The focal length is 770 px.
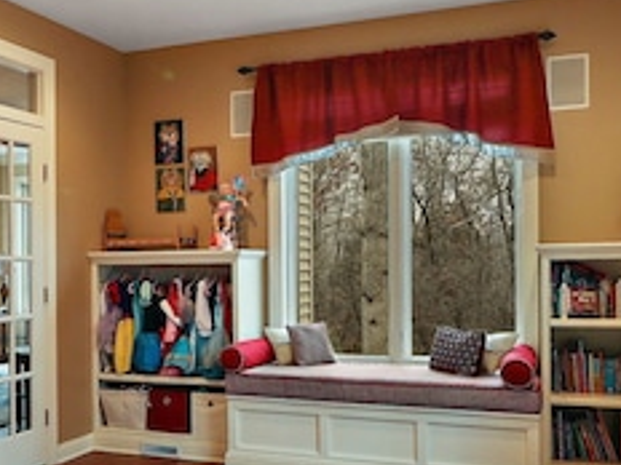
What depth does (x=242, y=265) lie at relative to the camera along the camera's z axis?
4.58 m

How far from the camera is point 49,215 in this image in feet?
14.2

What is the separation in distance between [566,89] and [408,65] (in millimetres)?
857

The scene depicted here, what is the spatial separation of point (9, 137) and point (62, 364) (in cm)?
137

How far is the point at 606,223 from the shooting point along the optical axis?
4.30m

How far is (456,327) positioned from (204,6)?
2340mm

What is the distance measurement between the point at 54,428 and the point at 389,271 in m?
2.20

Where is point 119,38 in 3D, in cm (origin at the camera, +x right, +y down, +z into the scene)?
(-123, -122, 487)

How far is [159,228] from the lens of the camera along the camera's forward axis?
5.06m

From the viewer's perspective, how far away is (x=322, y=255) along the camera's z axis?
490cm

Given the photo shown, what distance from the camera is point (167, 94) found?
510cm

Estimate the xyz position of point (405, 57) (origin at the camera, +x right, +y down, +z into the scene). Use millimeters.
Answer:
(519, -991, 4548)

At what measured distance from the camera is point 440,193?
4689mm

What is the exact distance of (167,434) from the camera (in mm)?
4567

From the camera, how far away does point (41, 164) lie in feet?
14.1

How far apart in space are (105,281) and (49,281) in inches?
19.9

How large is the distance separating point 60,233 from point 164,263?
646mm

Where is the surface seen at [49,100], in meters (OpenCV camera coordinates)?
(-1.52, -0.76, 4.35)
